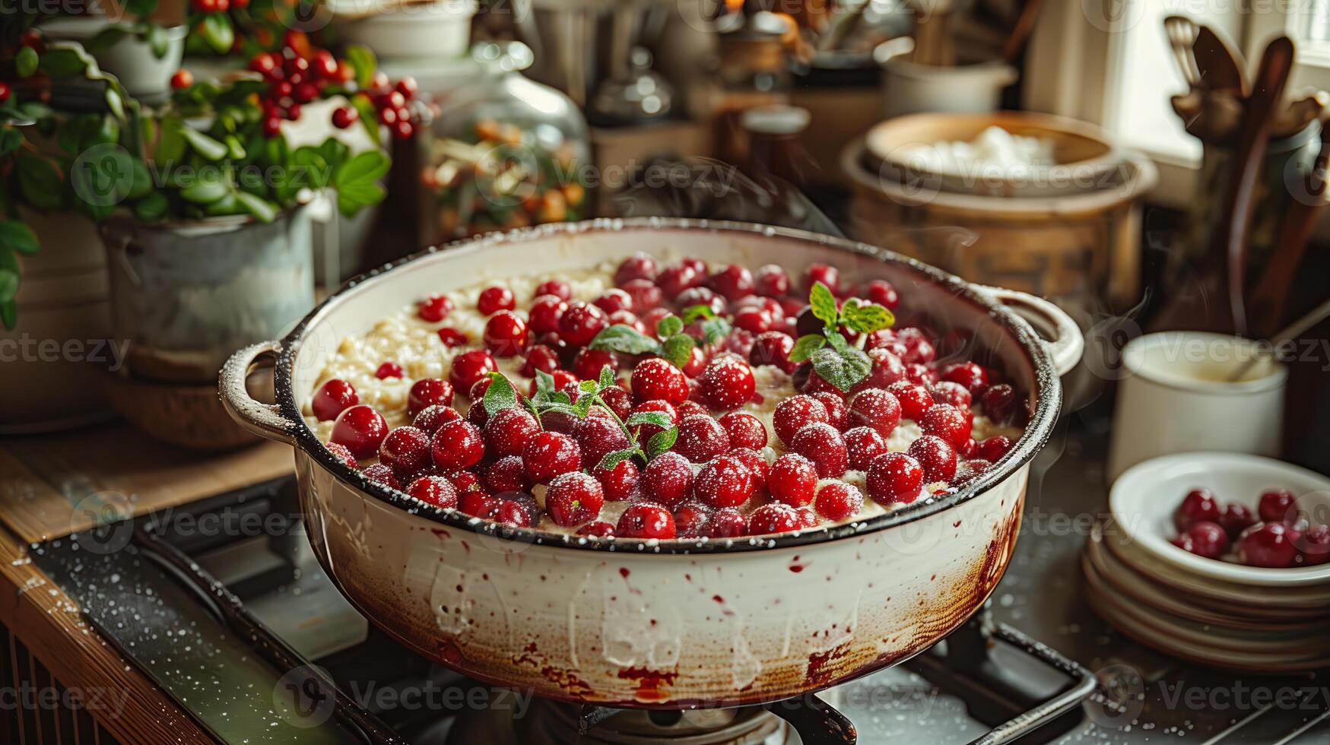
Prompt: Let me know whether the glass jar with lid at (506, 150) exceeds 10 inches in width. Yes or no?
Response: No

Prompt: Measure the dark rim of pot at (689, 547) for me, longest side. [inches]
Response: 11.6 inches

